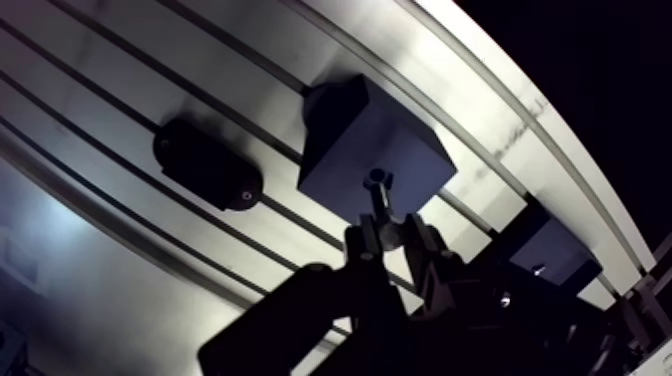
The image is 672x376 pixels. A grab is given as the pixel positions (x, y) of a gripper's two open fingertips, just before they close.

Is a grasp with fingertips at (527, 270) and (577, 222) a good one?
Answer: Yes

